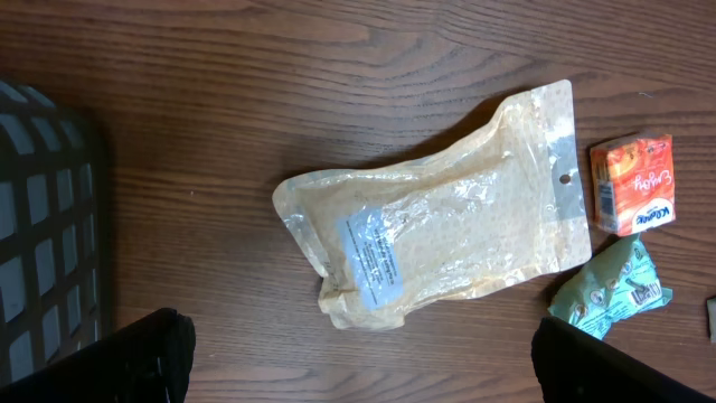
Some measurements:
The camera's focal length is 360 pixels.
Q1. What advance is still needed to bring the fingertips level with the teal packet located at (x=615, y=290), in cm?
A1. 16.5 cm

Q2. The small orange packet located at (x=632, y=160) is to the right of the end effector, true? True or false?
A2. true

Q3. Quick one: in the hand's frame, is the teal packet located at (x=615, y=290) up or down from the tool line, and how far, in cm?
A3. down 12.4 cm

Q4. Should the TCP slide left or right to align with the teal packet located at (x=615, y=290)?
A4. right

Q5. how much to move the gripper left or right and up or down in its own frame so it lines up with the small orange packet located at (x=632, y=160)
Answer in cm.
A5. right 21.3 cm / down 2.2 cm

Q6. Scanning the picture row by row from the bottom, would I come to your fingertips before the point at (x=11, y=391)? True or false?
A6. false

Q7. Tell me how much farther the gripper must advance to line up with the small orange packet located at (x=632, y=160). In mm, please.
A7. 195 mm

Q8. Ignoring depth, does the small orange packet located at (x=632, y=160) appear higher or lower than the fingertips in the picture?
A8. higher

